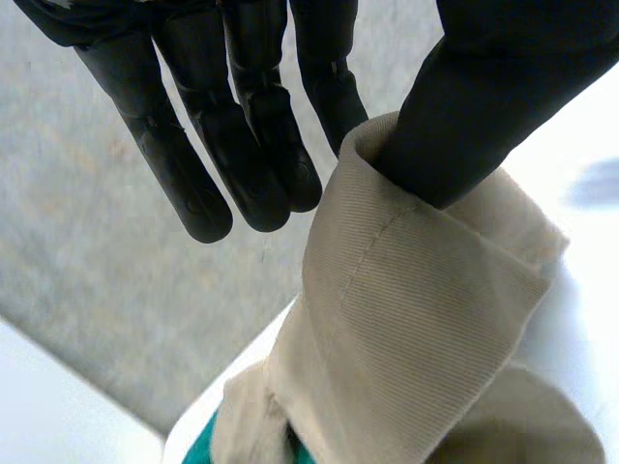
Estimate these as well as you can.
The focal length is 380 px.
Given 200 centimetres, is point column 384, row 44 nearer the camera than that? yep
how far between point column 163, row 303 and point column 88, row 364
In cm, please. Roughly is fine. roughly 16 centimetres
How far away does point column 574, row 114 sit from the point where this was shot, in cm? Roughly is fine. roughly 52 centimetres
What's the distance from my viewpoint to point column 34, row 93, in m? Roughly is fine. roughly 0.59 metres
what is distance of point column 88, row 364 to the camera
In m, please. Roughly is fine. roughly 0.66 metres
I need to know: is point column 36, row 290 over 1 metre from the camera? nope
